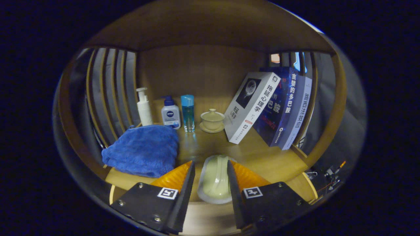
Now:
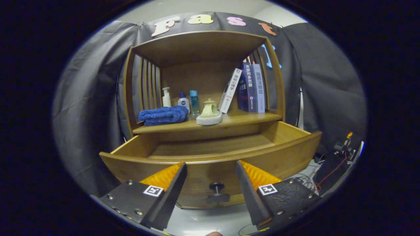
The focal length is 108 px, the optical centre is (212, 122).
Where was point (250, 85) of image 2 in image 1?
[287, 110]
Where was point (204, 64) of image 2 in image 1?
[211, 49]
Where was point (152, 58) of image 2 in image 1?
[122, 41]
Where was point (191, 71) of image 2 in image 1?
[187, 58]
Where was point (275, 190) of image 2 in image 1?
on the gripper
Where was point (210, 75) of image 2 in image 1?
[218, 68]
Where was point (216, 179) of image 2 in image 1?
out of view
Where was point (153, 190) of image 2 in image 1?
on the gripper
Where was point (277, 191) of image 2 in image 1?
on the gripper
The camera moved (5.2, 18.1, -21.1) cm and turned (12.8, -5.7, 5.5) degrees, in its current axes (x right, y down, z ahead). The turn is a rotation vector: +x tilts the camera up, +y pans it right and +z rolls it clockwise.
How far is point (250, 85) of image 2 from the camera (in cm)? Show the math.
In image 1: (287, 110)
Lens distortion: too large to triangulate
Estimated depth ~ 42.7 cm
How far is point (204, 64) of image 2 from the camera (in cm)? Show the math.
In image 1: (211, 49)
Lens distortion: too large to triangulate
Estimated depth ~ 57.9 cm
